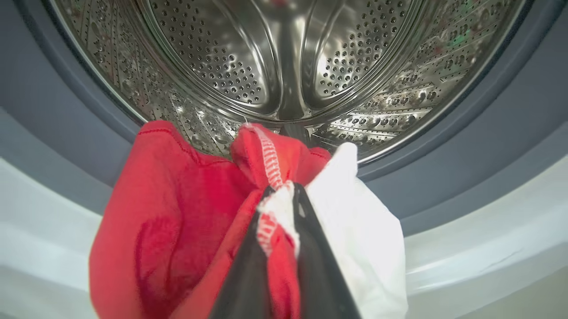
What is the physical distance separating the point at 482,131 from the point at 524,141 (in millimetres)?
26

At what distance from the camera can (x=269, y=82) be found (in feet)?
1.454

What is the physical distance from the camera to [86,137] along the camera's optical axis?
0.130 metres

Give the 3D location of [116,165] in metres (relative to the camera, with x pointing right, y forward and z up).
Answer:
(-0.112, 0.140, -0.008)

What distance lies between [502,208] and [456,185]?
0.040 meters

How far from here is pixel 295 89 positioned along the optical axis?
450mm

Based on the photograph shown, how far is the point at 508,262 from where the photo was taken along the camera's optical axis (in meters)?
0.166

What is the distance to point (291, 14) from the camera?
0.379 meters

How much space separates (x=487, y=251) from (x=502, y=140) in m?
0.104

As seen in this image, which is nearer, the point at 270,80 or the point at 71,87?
the point at 71,87

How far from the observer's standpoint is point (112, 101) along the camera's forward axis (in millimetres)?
159

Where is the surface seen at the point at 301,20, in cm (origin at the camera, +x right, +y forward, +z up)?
(2.9, 38.5, 24.1)

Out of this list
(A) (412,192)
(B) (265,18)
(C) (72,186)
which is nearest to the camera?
(C) (72,186)

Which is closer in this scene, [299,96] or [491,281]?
[491,281]

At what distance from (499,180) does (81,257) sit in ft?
0.989

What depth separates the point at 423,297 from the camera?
0.195 m

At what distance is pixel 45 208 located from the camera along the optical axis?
12.9 centimetres
